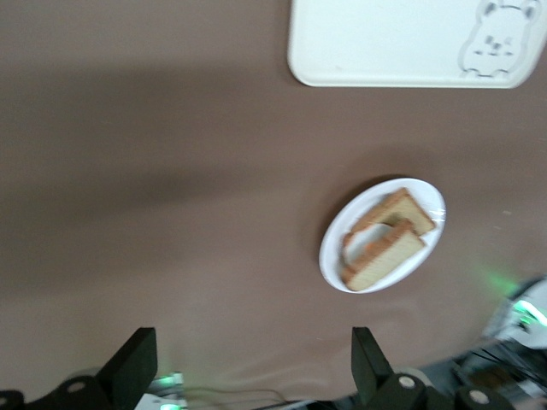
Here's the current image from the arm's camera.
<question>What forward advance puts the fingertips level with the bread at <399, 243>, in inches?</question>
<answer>13.1 inches</answer>
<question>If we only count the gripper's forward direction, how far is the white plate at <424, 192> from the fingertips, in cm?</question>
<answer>35.3 centimeters</answer>
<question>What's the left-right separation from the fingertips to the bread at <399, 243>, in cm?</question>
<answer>right 19.5 centimeters</answer>
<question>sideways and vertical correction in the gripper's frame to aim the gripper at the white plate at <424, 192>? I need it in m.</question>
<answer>right 0.239 meters, then up 0.056 meters</answer>
